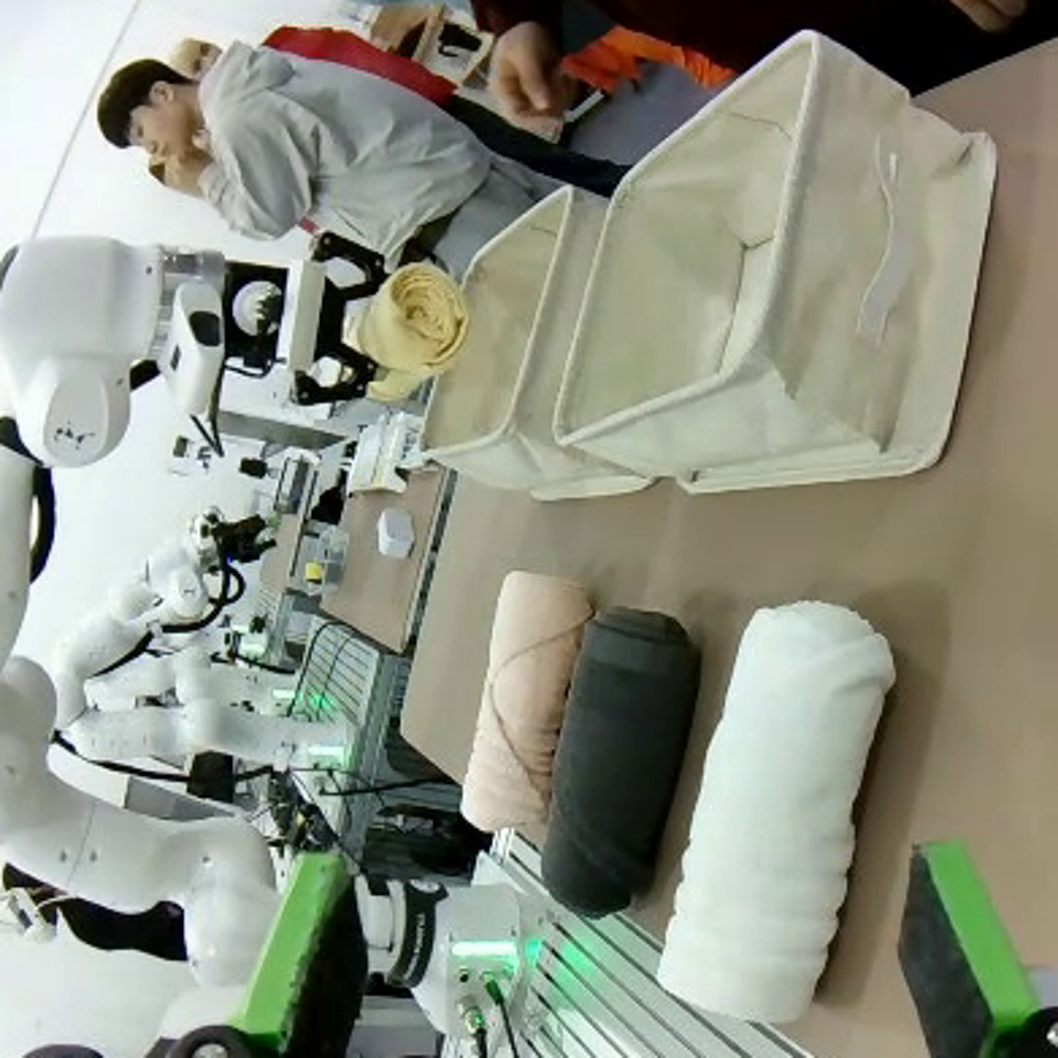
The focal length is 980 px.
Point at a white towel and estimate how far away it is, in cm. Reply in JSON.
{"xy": [815, 672], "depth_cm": 47.1}
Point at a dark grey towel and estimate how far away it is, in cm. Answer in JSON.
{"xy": [634, 680], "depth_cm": 63.1}
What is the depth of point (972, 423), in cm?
49.8
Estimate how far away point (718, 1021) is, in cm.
79.1
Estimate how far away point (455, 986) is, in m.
1.084
